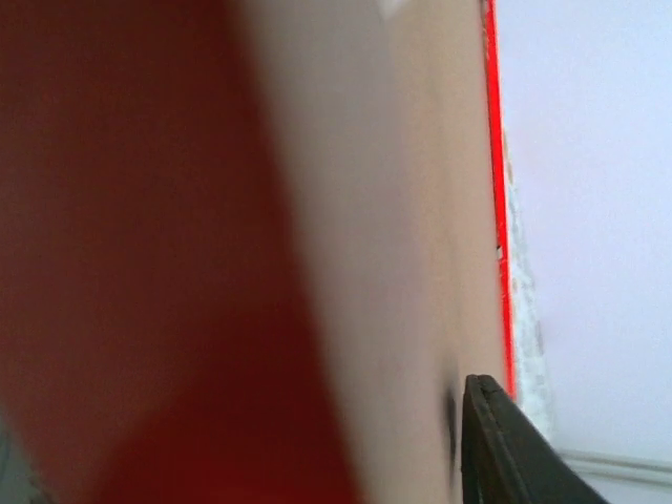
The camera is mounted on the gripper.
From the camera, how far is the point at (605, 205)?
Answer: About 544 mm.
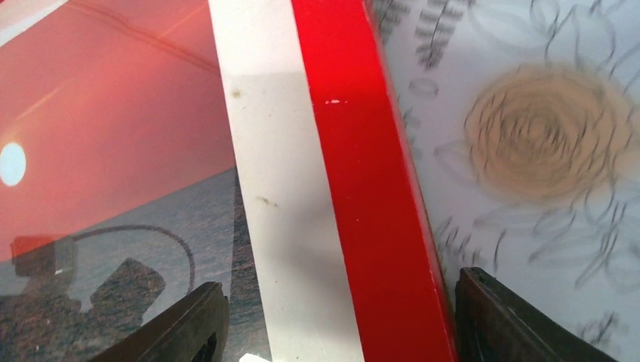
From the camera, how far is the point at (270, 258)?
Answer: About 114 mm.
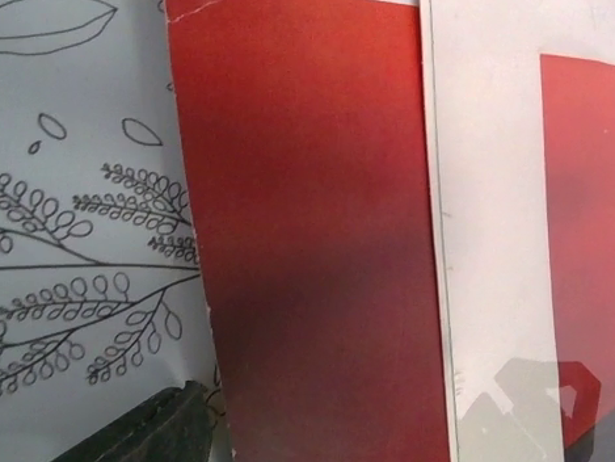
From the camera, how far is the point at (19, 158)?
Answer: About 90 mm.
